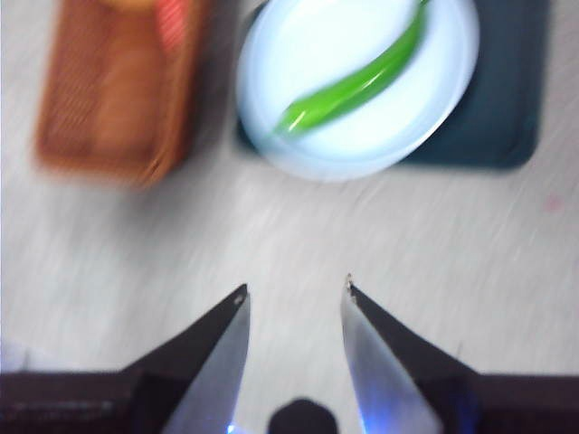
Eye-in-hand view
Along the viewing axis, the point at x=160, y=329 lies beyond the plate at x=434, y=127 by 115mm.
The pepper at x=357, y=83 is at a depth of 333mm.
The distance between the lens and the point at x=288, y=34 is 384mm.
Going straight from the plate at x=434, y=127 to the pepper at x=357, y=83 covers 71mm.
